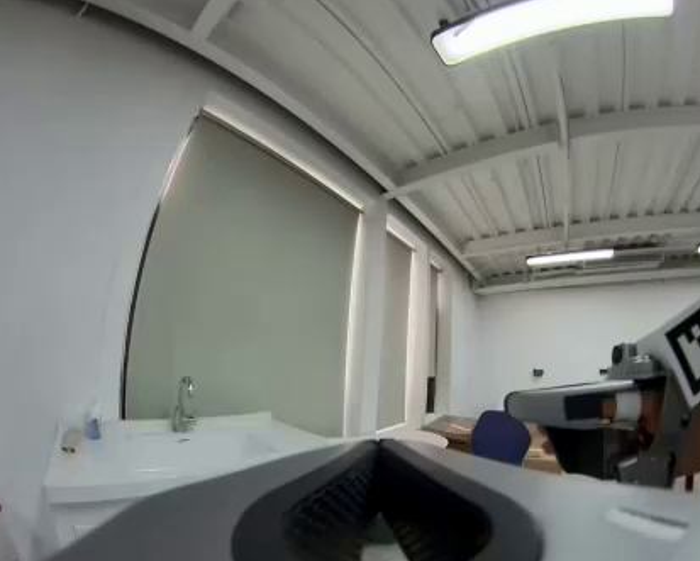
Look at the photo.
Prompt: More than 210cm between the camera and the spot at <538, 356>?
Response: yes

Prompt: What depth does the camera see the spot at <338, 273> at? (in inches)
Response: Its depth is about 83.7in.

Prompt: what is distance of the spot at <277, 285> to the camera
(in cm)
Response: Approximately 167.4cm.

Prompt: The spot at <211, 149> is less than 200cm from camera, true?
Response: yes

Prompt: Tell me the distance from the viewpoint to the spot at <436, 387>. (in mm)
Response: I'd say 3133mm.

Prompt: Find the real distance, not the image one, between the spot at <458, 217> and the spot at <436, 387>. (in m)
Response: Straight line: 2.234m.

